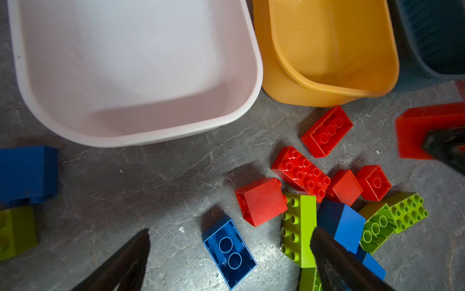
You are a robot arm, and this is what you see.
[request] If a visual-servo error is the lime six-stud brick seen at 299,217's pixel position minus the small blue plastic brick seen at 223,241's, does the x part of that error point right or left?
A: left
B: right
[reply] B
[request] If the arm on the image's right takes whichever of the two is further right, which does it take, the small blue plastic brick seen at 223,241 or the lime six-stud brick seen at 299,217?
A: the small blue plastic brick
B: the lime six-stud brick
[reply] B
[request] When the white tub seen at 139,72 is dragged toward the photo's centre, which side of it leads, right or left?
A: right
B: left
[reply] A
